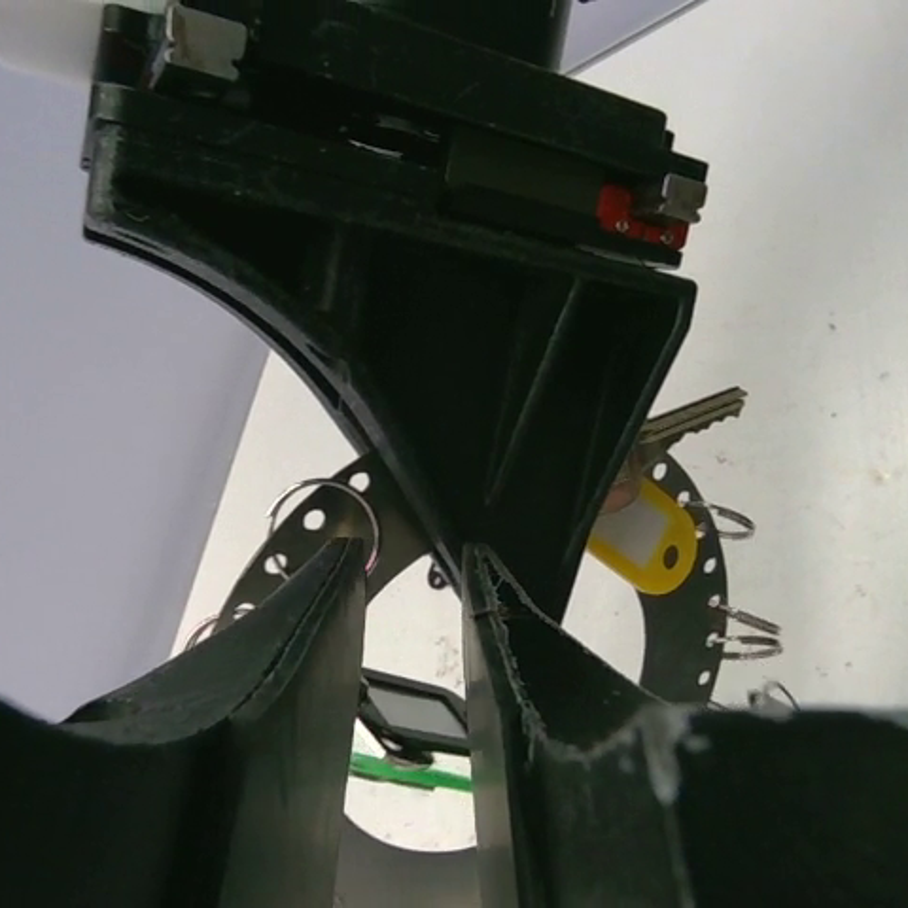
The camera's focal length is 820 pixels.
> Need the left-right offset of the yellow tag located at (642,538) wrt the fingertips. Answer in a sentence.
To line the gripper up with the yellow tag located at (642,538), it needs to move 5 cm to the right.
